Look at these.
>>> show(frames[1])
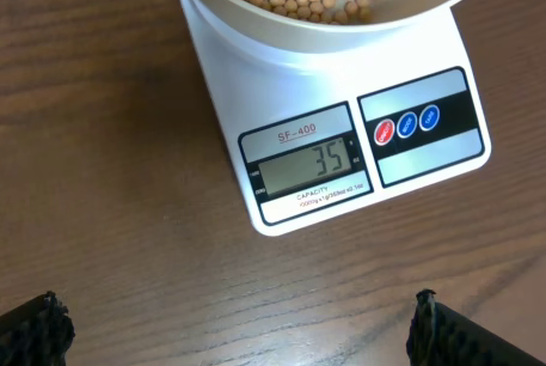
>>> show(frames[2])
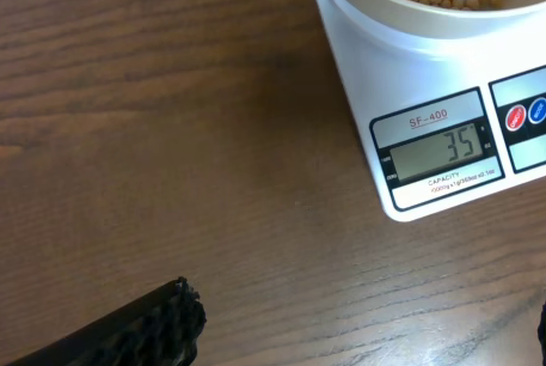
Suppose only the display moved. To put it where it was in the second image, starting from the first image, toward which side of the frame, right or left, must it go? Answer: right
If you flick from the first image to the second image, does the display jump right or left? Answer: right
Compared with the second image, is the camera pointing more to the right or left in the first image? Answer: right
